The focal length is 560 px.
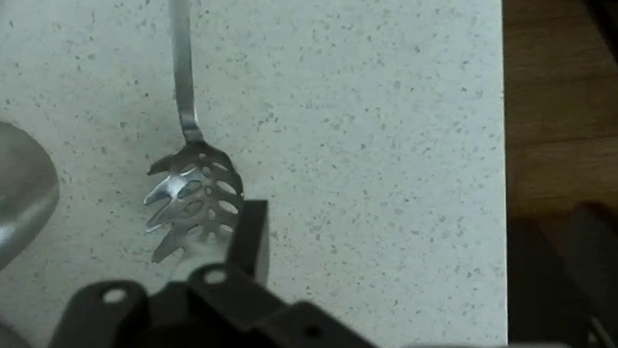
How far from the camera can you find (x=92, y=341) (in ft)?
0.315

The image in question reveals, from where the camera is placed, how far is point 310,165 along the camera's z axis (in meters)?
0.336

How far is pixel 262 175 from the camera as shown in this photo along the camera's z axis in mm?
340

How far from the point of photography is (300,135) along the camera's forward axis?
0.330 meters

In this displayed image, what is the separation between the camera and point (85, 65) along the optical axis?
0.322 metres

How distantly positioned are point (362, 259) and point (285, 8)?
16.1 centimetres

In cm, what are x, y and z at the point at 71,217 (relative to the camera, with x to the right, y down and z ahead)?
(-15.1, 2.8, 35.8)

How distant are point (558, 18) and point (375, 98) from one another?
1.019 m

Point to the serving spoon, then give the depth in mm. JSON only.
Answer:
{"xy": [183, 68], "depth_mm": 295}

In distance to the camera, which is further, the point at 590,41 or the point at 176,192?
the point at 590,41

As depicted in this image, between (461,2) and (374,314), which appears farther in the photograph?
(374,314)

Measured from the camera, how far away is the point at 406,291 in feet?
1.186

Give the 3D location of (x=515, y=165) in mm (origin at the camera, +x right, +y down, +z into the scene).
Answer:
(472, -19, 1282)

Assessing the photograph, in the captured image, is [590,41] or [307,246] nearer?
[307,246]

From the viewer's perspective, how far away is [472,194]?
337mm

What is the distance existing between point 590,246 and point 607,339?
2.425 ft

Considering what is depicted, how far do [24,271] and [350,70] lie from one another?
25.2 cm

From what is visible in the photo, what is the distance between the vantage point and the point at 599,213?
14.5 centimetres
